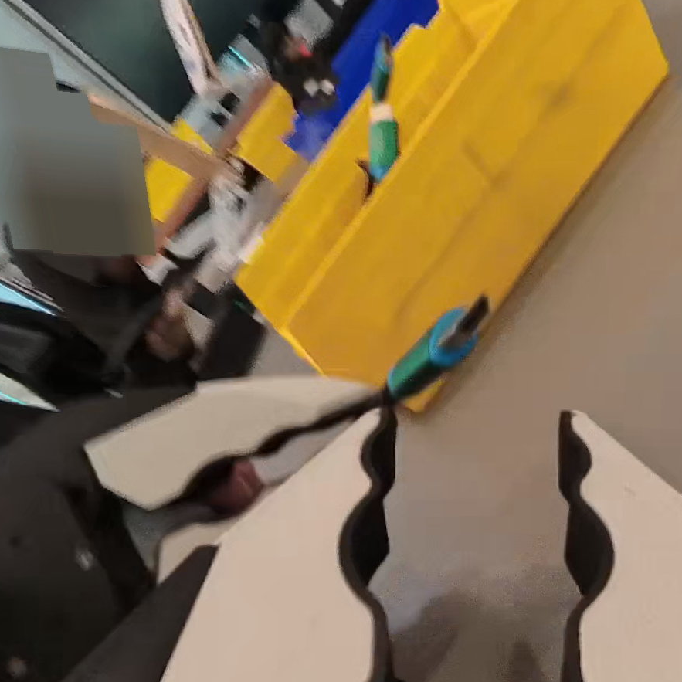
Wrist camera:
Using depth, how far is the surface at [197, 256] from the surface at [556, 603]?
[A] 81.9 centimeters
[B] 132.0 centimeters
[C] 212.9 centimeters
[C]
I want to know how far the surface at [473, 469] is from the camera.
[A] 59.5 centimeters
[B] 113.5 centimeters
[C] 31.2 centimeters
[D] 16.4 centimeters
[C]
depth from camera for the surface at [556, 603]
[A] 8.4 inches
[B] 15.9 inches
[A]
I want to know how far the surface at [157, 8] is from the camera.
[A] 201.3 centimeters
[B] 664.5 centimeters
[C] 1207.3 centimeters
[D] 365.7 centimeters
[D]
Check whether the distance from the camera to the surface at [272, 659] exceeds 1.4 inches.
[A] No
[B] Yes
[B]
